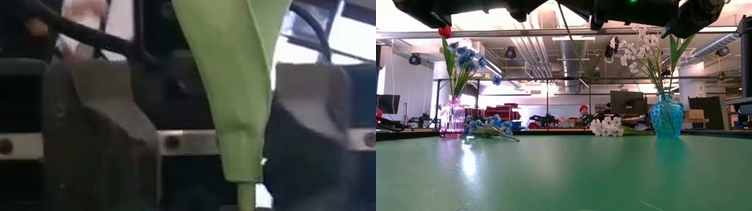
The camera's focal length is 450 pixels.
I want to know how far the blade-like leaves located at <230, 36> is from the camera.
From the lens, the blade-like leaves located at <230, 36> are about 0.101 metres away.
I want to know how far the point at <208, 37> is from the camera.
The camera's distance to the point at <208, 37> comes out to 0.101 metres.
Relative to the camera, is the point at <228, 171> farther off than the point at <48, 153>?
No
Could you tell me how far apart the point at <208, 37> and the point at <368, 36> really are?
From the point at <208, 37> to the point at <368, 36> it is 4.937 metres.
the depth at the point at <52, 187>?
From the viewpoint of this photo, the point at <52, 187> is 0.154 metres away.
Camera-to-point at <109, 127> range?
The point at <109, 127> sits 0.156 metres from the camera.
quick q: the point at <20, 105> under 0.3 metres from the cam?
Yes
